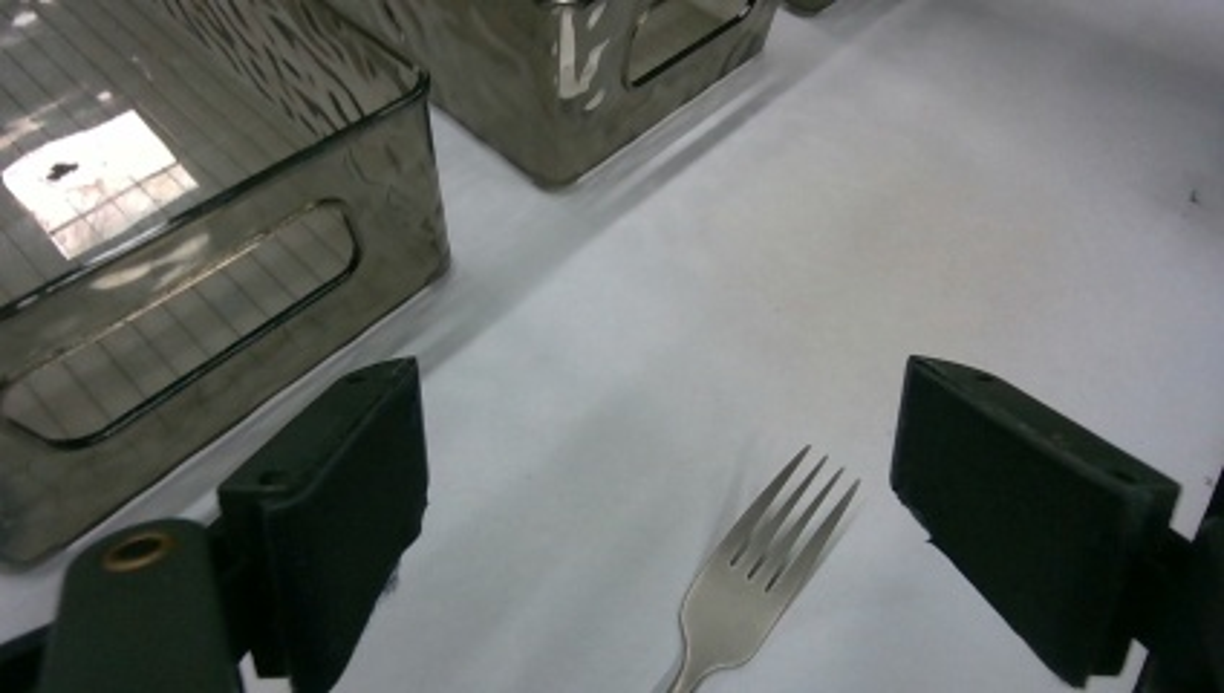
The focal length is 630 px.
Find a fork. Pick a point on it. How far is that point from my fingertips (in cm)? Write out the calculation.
Where the fingertips would meet: at (665, 388), depth ≈ 11.4 cm
Fork: at (749, 581), depth ≈ 17.6 cm
Ahead = object depth - fingertip depth = 17.6 - 11.4 = 6.2 cm
Right of the fingertips ≈ 2.9 cm
Down from the fingertips ≈ 5.9 cm
Straight-line distance = √(ahead² + right² + down²) = √(6.2² + 2.9² + 5.9²) = 9.0 cm
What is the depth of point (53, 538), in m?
0.16
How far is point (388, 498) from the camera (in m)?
0.08
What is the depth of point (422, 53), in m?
0.24
